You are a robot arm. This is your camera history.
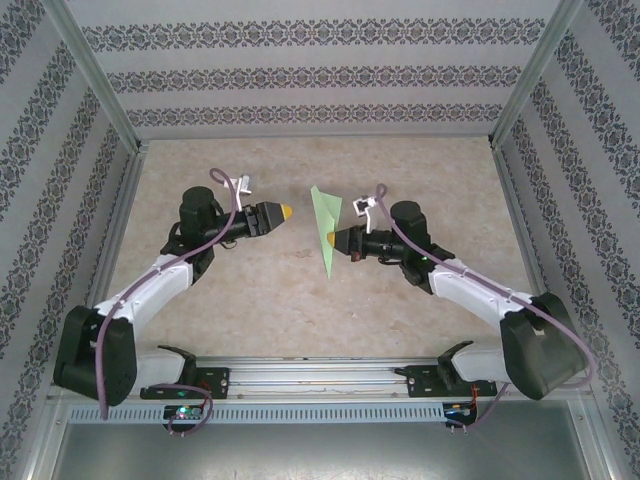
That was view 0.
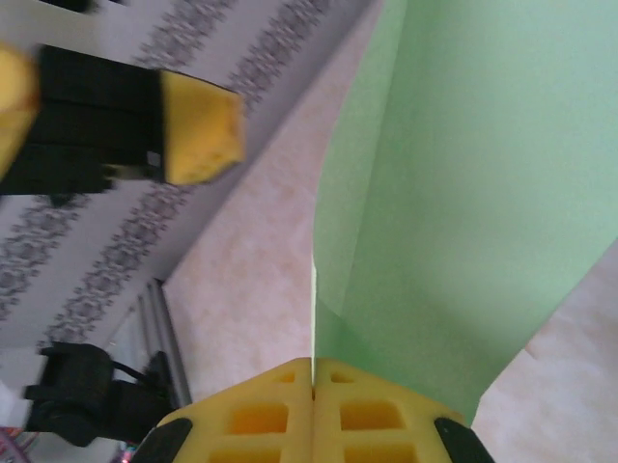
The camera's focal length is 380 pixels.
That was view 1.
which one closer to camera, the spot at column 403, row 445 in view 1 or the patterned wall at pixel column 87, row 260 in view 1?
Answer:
spot at column 403, row 445 in view 1
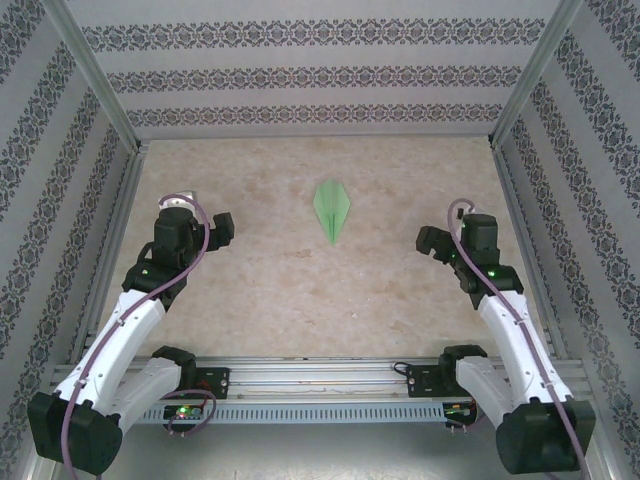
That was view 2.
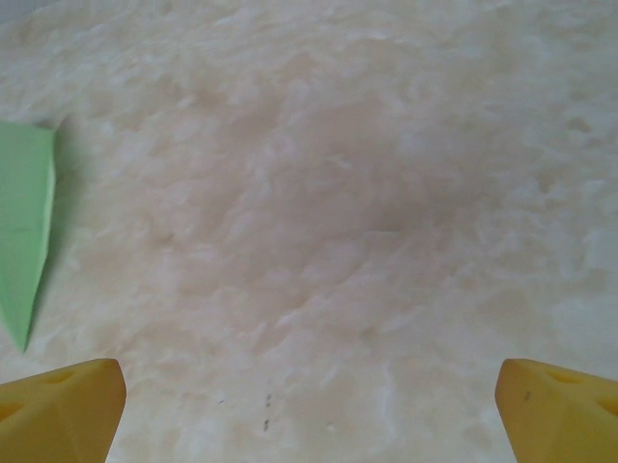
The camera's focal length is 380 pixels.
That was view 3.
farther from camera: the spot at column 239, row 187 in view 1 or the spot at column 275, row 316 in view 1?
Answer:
spot at column 239, row 187 in view 1
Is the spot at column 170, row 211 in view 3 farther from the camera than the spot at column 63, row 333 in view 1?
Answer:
No
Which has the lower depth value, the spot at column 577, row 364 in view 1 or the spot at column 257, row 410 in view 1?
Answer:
spot at column 257, row 410 in view 1
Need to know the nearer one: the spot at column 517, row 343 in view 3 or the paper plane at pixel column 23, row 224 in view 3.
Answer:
spot at column 517, row 343 in view 3
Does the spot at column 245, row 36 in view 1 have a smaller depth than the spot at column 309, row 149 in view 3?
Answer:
No
